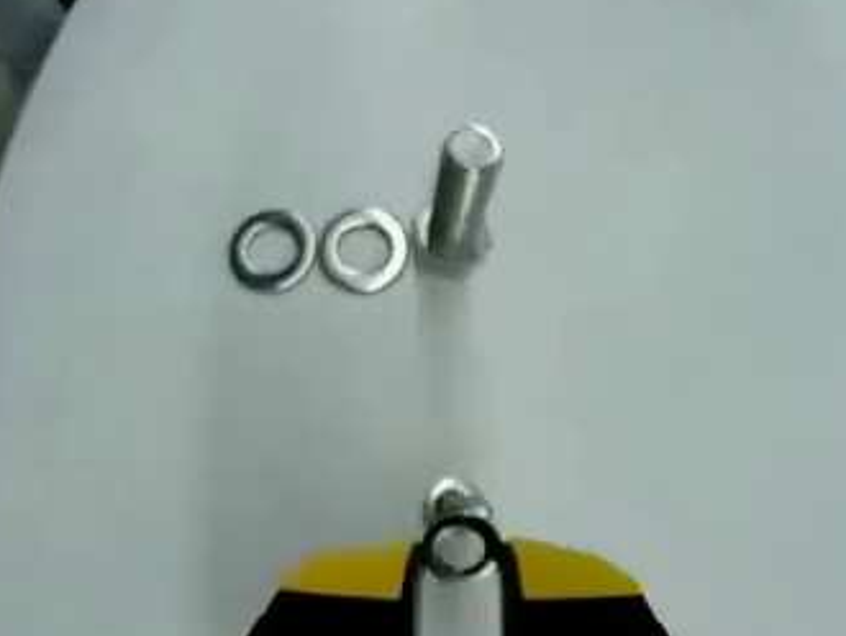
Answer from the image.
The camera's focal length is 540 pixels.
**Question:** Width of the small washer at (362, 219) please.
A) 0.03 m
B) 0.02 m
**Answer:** A) 0.03 m

